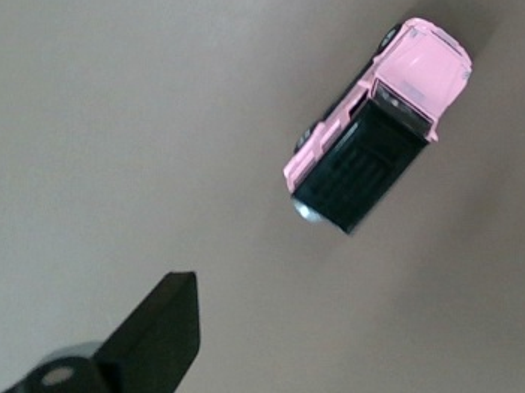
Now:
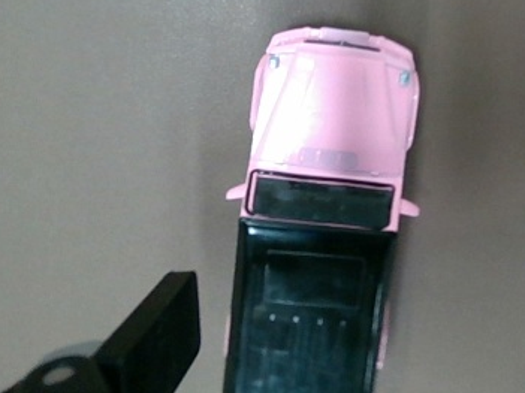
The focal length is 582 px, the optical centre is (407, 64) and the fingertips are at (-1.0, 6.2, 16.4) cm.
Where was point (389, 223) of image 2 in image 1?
[427, 136]
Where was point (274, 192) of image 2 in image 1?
[382, 93]
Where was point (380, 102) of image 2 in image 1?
[448, 78]
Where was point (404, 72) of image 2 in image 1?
[466, 70]
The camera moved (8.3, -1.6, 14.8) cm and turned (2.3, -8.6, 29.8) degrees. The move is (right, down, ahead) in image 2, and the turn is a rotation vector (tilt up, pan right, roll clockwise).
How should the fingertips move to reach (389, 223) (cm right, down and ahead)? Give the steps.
In image 1: (427, 136)
Lens distortion: small
Without the rotation = (427, 136) rotated by (-2.3, 8.6, -29.8) degrees = (552, 118)
Parallax in x = 552 − 389 = 163 px
Pixels from centre = 552 − 407 = 145 px
Depth = (focal length × move right − pixels from centre × move ahead) ÷ parallax = (582 × 8.3 − 145 × 14.8) ÷ 163 = (4830.6 − 2146) ÷ 163 = 2684.6 ÷ 163 = 16.5 cm
Right of the camera = (x − centre x) × depth ÷ focal length = (389 − 407) × 16.5 ÷ 582 = -0.5 cm
Down from the camera = (y − centre y) × depth ÷ focal length = (223 − 64) × 16.5 ÷ 582 = 4.5 cm
From the fingertips = (right, down, depth) − fingertips = (-0.5, 4.5, 16.5) − (-1.0, 6.2, 16.4) = (0.5, -1.7, 0.1) cm
Between the fingers? maybe
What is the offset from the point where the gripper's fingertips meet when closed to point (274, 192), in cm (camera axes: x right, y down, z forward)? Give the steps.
In image 1: (382, 93)
Lens distortion: small
Without the rotation = (382, 93) rotated by (-2.3, 8.6, -29.8) degrees = (490, 102)
Parallax in x = 490 − 274 = 216 px
Pixels from centre = 490 − 407 = 83 px
Depth = (focal length × move right − pixels from centre × move ahead) ÷ parallax = (582 × 8.3 − 83 × 14.8) ÷ 216 = (4830.6 − 1228.4) ÷ 216 = 3602.2 ÷ 216 = 16.7 cm
Right of the camera = (x − centre x) × depth ÷ focal length = (274 − 407) × 16.7 ÷ 582 = -3.8 cm
Down from the camera = (y − centre y) × depth ÷ focal length = (192 − 64) × 16.7 ÷ 582 = 3.7 cm
From the fingertips = (right, down, depth) − fingertips = (-3.8, 3.7, 16.7) − (-1.0, 6.2, 16.4) = (-2.8, -2.5, 0.3) cm
Between the fingers? no
